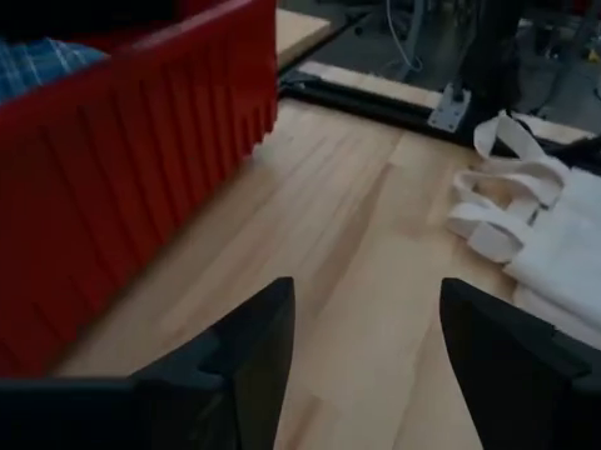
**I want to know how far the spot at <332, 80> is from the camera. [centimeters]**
About 82.9 cm.

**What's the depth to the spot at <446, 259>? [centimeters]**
About 48.9 cm.

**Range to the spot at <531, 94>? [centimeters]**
About 269.7 cm.

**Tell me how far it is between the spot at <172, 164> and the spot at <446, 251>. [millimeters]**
About 337 mm.

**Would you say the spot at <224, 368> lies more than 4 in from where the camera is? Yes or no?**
No.

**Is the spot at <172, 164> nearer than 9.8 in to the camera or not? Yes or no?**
No.

